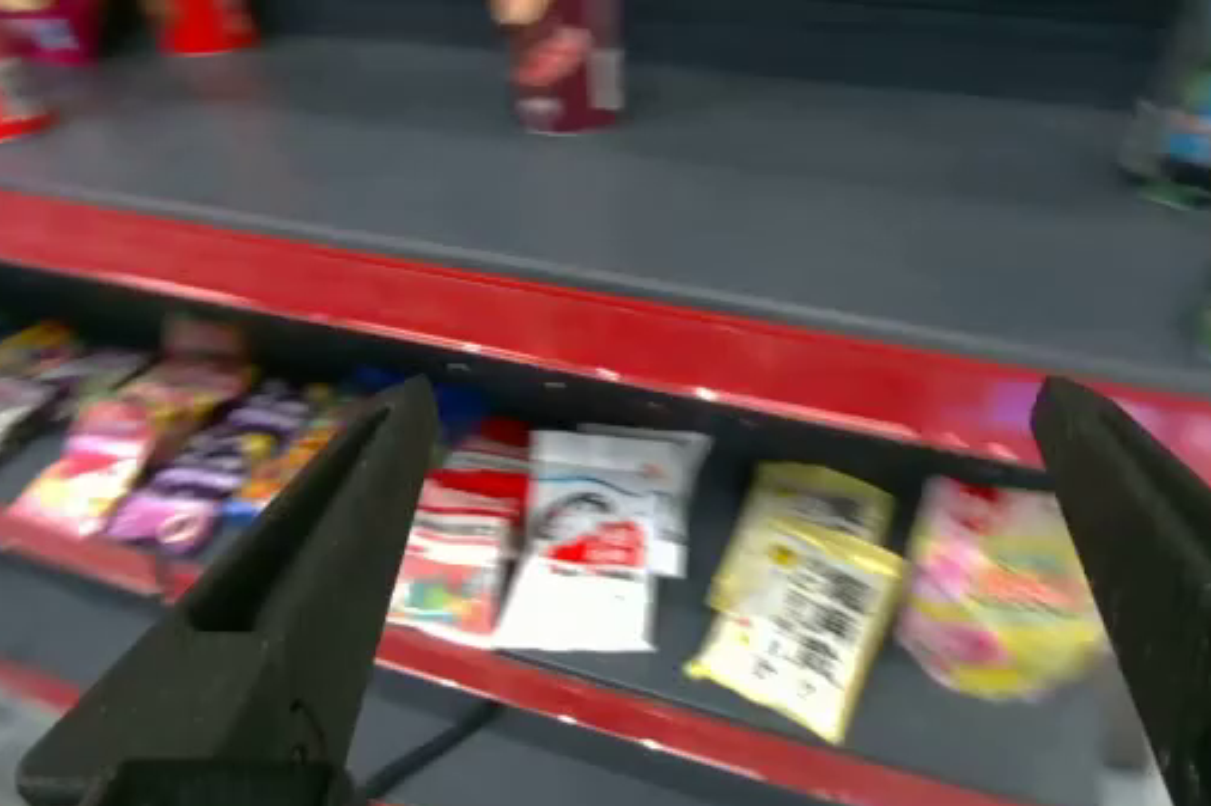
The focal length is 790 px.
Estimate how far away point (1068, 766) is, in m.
0.633
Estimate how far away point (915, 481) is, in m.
0.831
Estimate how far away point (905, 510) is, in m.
0.811
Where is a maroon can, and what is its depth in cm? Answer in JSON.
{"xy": [566, 58], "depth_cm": 46.1}
